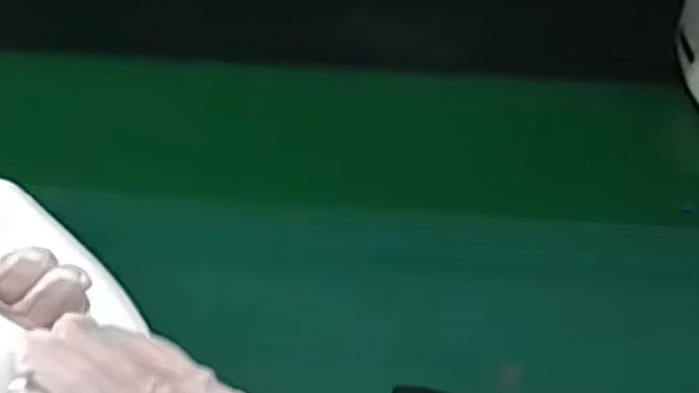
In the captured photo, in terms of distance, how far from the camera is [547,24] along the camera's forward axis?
1227 millimetres

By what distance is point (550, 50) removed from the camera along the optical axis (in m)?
1.238

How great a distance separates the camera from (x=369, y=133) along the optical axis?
2.132 ft

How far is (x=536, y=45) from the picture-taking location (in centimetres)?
124.5

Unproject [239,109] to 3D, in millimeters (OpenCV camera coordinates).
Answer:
(-86, -67, 685)

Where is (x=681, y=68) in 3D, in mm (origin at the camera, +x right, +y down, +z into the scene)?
(225, -86, 587)

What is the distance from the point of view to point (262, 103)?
0.681 m

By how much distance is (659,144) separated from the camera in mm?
601

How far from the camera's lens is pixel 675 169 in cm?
59.2

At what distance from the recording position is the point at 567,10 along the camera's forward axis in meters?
1.219

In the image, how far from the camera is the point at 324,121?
66.4 cm
